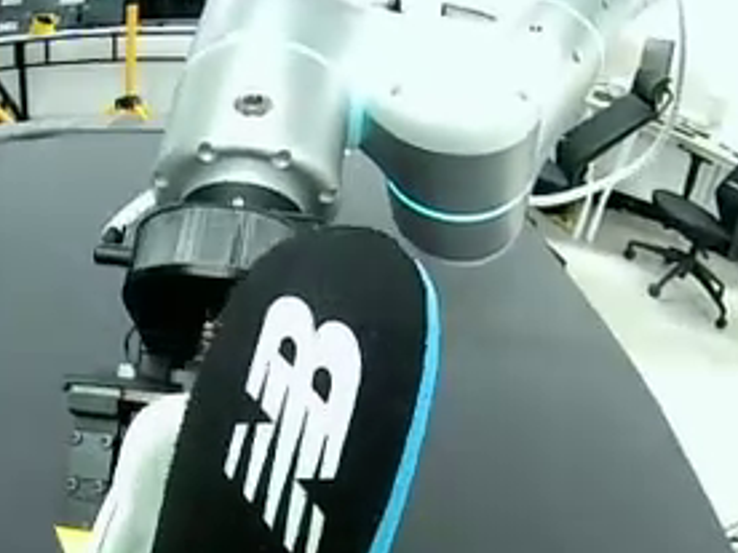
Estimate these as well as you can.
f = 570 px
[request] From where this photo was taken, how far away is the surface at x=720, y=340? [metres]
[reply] 2.43 metres
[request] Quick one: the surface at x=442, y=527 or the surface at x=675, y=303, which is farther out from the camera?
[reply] the surface at x=675, y=303
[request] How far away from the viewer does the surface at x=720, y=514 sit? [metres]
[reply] 1.44 metres
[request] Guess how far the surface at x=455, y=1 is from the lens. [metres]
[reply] 2.74 metres
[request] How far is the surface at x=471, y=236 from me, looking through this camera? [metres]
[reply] 0.37 metres
